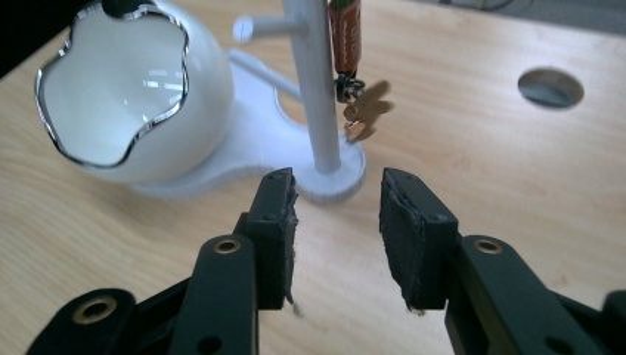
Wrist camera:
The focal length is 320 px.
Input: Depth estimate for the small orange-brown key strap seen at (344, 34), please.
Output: Approx. 14.1 centimetres.
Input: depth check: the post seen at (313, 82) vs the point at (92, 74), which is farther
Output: The point at (92, 74).
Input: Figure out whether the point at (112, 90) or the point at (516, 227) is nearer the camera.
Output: The point at (516, 227).
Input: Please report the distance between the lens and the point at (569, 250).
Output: Approx. 20.7 centimetres.
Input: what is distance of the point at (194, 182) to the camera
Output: Approx. 25.3 centimetres.
